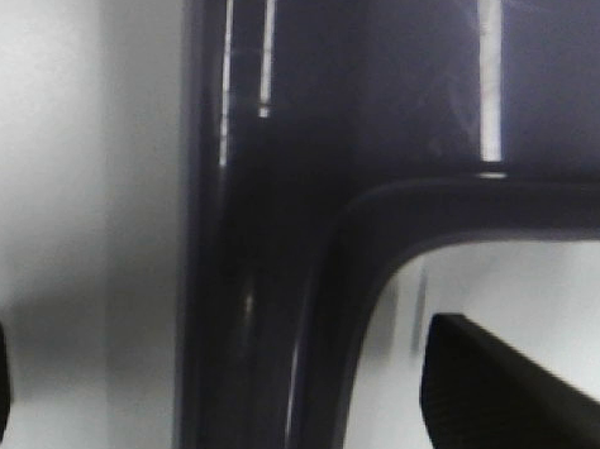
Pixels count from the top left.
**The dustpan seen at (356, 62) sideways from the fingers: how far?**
0.026 m to the right.

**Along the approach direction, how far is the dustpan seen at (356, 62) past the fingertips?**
Approx. 0.012 m.

